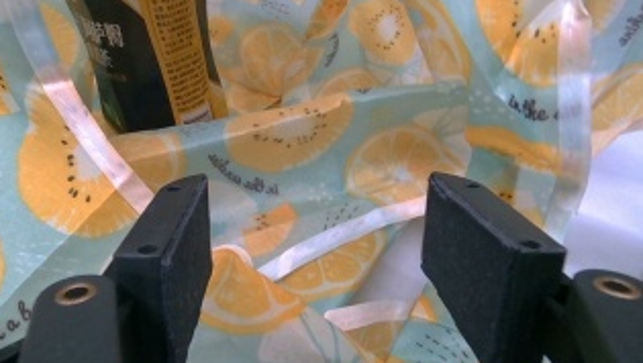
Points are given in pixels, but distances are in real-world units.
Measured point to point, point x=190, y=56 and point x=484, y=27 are 0.112m apart.
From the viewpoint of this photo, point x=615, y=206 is 0.222m away.
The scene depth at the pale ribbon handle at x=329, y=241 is 0.161m.
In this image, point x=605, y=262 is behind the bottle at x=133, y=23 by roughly 0.042m.
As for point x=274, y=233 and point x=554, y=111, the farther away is point x=274, y=233.
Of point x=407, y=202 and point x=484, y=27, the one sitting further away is point x=407, y=202.
